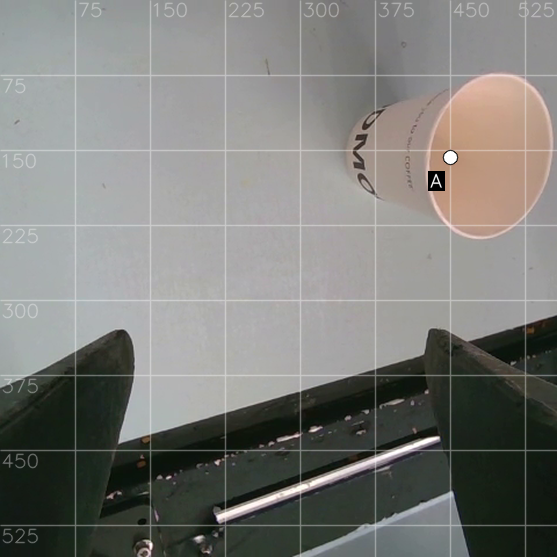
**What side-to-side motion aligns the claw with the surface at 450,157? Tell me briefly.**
Measured left/right from the fingertips, the surface at 450,157 sits 12 cm to the right.

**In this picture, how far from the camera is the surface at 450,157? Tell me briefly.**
The camera is separated from the surface at 450,157 by 35 cm.

